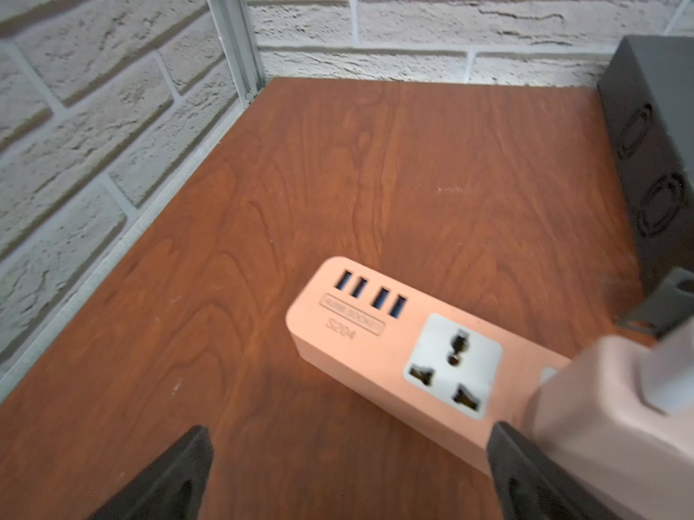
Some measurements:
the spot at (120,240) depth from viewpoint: 11.2in
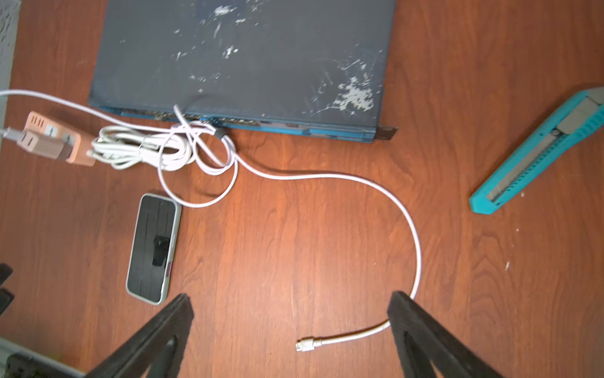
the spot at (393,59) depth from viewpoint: 10.4in
